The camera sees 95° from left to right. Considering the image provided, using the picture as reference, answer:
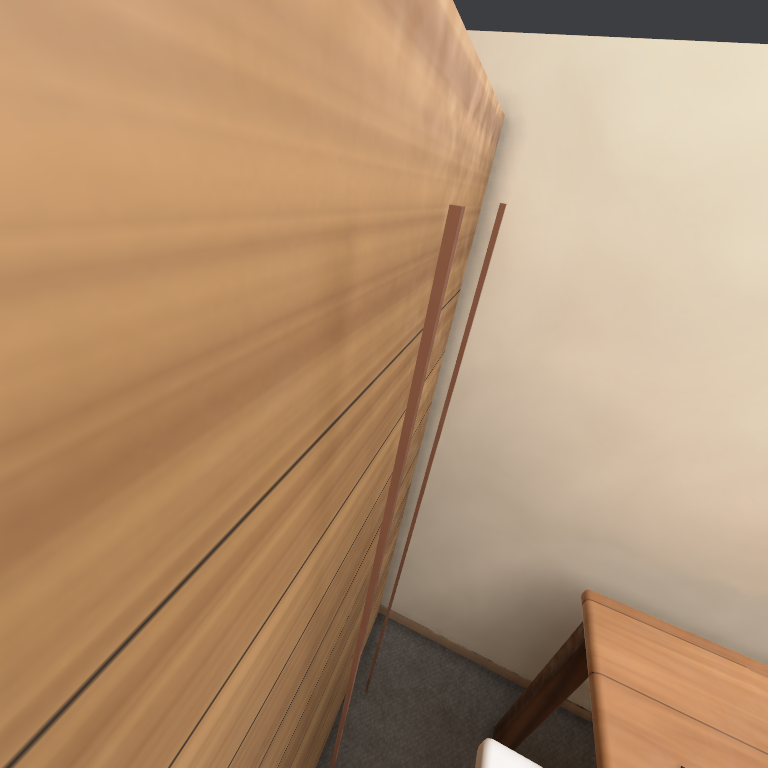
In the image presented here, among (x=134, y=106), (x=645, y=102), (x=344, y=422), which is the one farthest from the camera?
(x=645, y=102)

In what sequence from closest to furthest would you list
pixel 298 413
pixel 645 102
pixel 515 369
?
pixel 298 413 < pixel 645 102 < pixel 515 369

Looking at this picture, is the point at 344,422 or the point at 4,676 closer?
the point at 4,676

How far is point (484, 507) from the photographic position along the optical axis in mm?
946

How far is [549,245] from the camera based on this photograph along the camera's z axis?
63.2 centimetres

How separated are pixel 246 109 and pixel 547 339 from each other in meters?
0.692

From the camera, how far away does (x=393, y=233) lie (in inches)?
10.99

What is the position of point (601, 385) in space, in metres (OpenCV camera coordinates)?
(0.434, 0.003, 0.701)

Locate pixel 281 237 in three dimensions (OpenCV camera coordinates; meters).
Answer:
(-0.045, -0.065, 0.156)

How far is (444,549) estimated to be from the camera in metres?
1.075

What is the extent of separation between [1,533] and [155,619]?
0.308 ft

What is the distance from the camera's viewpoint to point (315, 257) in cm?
18.6

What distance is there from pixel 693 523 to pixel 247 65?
1.032 m

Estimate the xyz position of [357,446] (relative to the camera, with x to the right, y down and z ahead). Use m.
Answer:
(-0.028, 0.066, 0.372)

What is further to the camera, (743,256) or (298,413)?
(743,256)

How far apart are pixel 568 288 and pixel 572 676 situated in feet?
2.802

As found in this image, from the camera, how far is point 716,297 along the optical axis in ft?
1.889

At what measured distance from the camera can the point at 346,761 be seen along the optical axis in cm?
100.3

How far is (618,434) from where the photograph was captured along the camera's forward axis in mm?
730

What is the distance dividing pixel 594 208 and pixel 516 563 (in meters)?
0.894

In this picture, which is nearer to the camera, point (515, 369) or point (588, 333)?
point (588, 333)

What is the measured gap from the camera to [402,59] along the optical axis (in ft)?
0.678

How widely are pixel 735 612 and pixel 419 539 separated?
29.64 inches
